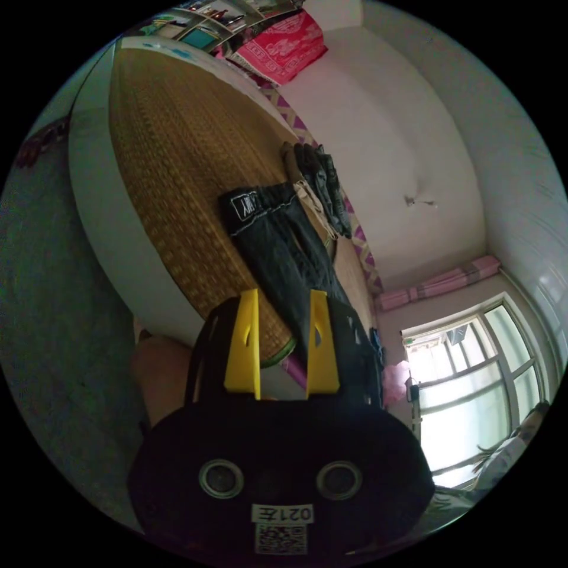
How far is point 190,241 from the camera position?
0.519ft

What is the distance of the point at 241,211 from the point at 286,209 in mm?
223

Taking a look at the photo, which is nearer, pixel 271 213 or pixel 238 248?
pixel 238 248

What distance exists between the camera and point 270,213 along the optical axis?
29.2 centimetres

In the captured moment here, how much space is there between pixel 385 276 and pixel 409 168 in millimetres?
1761

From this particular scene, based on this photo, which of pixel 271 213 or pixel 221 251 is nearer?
pixel 221 251

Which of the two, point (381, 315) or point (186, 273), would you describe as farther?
point (381, 315)

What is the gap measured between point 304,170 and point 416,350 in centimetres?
253.1

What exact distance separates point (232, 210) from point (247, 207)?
0.089ft

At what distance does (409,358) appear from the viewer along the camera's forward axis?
1.81 metres

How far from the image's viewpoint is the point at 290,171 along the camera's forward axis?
0.55m

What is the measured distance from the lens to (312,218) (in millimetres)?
620

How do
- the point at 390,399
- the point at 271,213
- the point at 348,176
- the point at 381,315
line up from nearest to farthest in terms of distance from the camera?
the point at 271,213, the point at 390,399, the point at 348,176, the point at 381,315

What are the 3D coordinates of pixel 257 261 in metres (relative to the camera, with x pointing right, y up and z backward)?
(-0.037, 0.037, -0.214)

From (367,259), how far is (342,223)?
6.689ft

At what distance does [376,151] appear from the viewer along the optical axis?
1566 mm

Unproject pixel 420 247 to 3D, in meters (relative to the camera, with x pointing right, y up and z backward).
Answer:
(2.127, 0.665, -2.081)

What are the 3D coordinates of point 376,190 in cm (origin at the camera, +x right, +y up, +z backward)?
(126.0, 137.3, -188.6)

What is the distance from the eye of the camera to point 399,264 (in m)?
2.37

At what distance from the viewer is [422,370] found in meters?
1.58

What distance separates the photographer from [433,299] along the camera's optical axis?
200.3 cm

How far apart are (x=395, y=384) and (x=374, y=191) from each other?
2407 mm

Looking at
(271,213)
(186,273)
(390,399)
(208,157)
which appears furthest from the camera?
(390,399)
